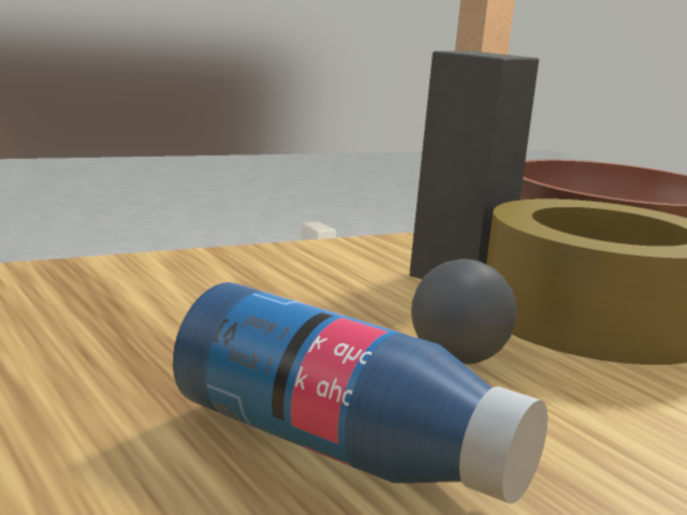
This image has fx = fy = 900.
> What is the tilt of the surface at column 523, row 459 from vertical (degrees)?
Roughly 0°
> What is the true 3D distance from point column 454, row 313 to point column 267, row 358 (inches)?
Roughly 3.9 in
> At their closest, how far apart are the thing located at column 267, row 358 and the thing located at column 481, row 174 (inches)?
Roughly 6.7 in
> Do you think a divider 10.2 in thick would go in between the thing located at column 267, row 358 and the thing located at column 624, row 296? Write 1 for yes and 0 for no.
0
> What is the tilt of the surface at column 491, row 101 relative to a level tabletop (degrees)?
Roughly 90°
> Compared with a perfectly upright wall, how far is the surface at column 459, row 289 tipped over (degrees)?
Roughly 41°
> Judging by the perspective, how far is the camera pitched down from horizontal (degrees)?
Roughly 15°
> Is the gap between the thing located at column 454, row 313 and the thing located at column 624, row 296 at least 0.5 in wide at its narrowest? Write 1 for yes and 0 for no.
1
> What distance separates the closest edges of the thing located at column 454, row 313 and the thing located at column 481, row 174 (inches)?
Roughly 3.1 in
